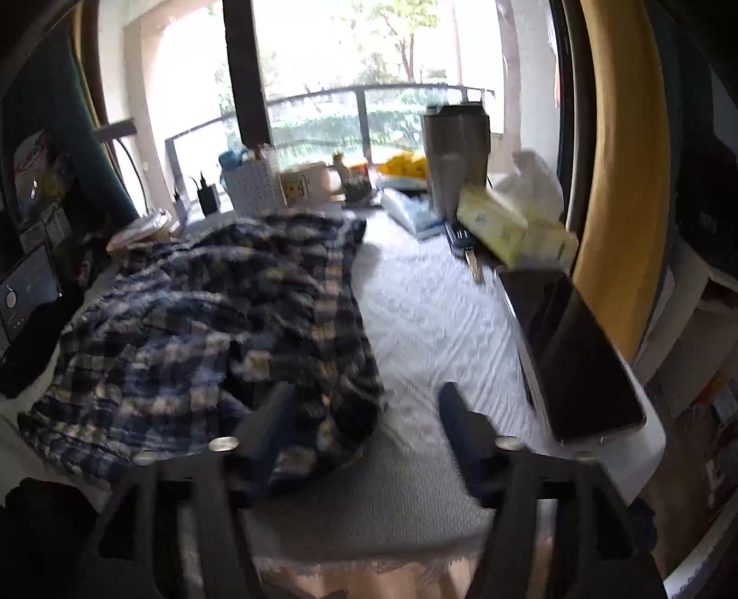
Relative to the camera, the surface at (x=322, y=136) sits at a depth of 173.2 cm.
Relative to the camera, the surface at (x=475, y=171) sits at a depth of 28.5 cm.
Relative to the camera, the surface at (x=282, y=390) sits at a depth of 10.5 cm.
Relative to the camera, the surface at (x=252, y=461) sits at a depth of 6.7 cm.
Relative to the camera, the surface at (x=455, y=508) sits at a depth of 11.5 cm.
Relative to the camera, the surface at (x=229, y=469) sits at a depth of 6.6 cm.
